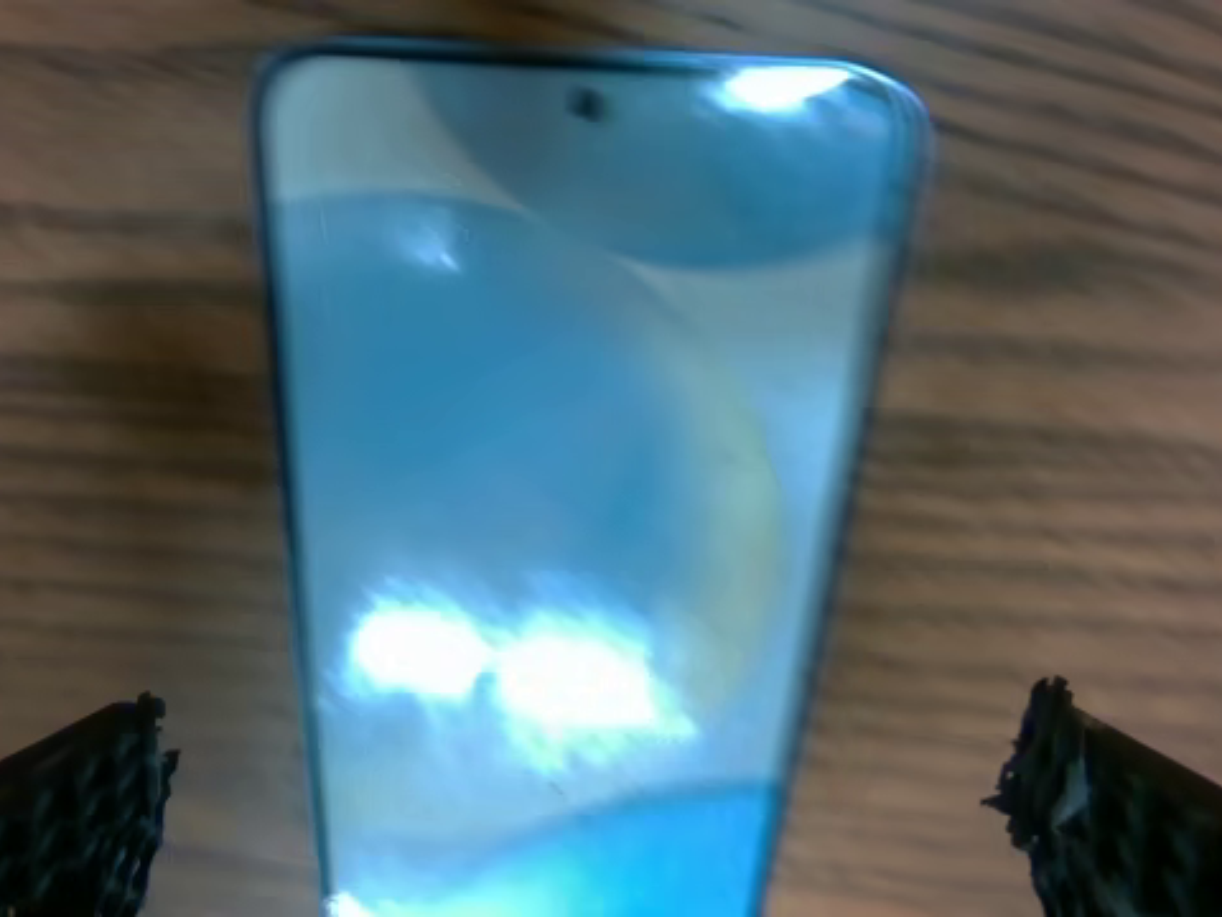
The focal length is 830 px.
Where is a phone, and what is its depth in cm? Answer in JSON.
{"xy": [589, 233], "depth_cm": 10.4}
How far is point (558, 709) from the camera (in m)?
0.131
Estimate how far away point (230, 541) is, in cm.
12.1
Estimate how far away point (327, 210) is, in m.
0.102
